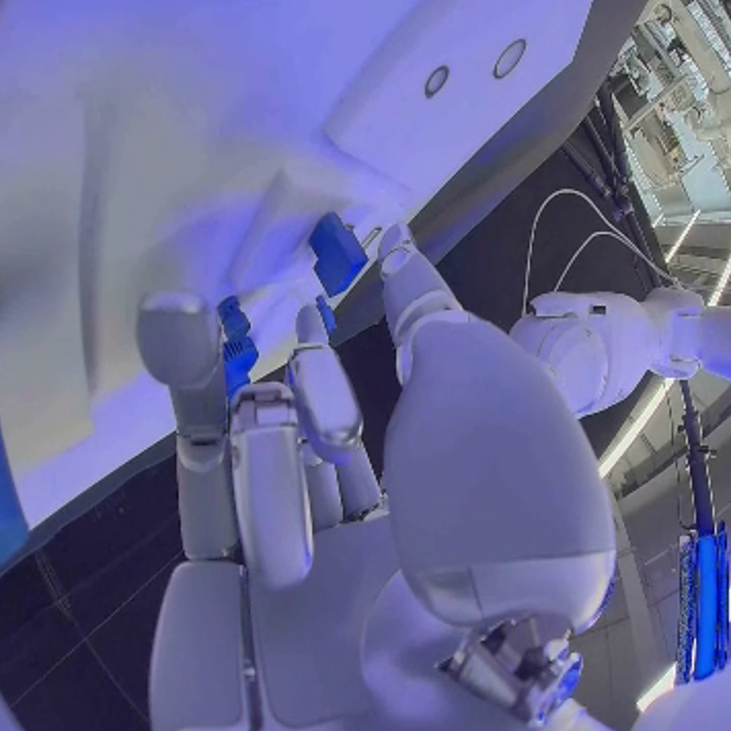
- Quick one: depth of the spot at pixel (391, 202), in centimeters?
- 15.9cm
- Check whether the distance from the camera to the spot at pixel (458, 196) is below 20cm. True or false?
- false
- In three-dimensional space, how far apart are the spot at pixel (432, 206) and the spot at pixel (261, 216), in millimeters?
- 184mm
